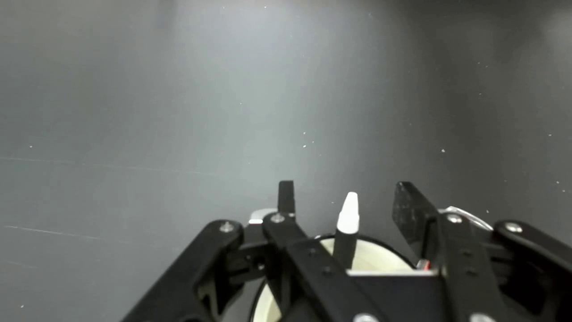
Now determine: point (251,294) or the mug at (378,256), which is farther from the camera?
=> point (251,294)
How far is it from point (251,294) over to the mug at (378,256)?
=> approximately 0.113 meters
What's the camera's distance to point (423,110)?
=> approximately 0.300 meters
